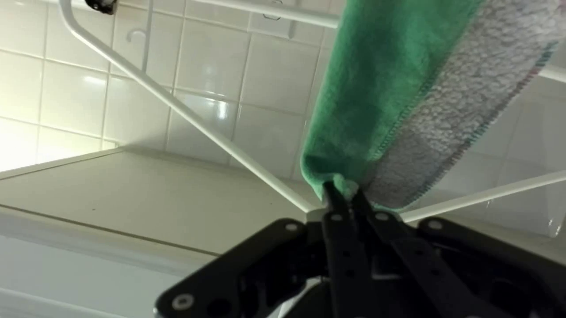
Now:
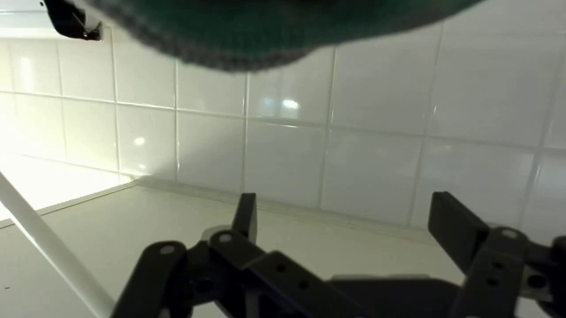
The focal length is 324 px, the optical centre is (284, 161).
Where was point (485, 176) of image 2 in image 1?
hidden
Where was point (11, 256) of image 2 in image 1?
[66, 189]
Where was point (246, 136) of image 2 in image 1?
[236, 117]
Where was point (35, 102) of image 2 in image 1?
[7, 59]
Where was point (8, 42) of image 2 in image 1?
out of view
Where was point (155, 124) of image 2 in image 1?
[150, 98]
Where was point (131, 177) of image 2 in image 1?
[116, 144]
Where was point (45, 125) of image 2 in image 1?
[16, 84]
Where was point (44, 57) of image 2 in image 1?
[29, 16]
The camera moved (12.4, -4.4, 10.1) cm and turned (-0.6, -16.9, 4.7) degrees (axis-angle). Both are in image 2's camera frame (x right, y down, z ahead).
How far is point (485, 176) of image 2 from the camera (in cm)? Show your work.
Same point in image 1: hidden, so can't triangulate
Depth by eye ≈ 34.7 cm
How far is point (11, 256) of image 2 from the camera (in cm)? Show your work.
Same point in image 1: (66, 189)
Lens distortion: small
With the camera's turn undone = (66, 189) rotated by (0.6, 16.9, -4.7) degrees = (187, 194)
Parallax in x = 187 - 11 = 176 px
Pixels from centre = 187 - 284 = -97 px
Depth = (focal length × move right - pixels from centre × move ahead) / parallax = (324 × 12.4 - (-97) × 10.1) / 176 = (4017.6 - (-979.7)) / 176 = 4997.3 / 176 = 28.4 cm
